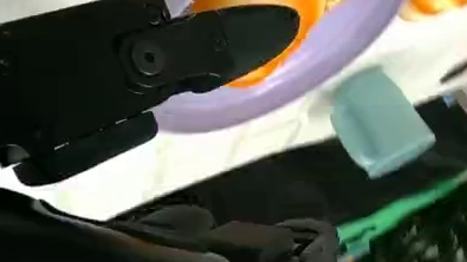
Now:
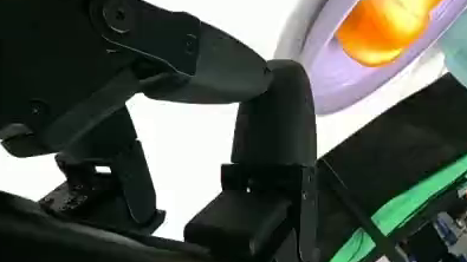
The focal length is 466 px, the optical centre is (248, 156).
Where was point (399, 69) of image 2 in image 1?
[273, 105]
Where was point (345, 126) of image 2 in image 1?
[217, 160]
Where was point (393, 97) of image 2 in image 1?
[277, 143]
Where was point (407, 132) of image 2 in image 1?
[296, 188]
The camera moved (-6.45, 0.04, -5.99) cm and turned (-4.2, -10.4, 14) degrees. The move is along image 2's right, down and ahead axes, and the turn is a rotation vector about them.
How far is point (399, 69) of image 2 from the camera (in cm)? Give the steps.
Match in image 1: (273, 105)
Lens distortion: small
Without the rotation = (273, 105) rotated by (4.2, 10.4, -14) degrees = (342, 53)
Parallax in x = 342 - 399 = -57 px
Pixels from centre = 342 - 248 = 94 px
Depth = (focal length × move right - pixels from centre × move ahead) / parallax = (466 × (-6.45) - 94 × (-5.99)) / (-57) = (-3005.7 - (-563.06)) / (-57) = -2442.64 / (-57) = 42.9 cm
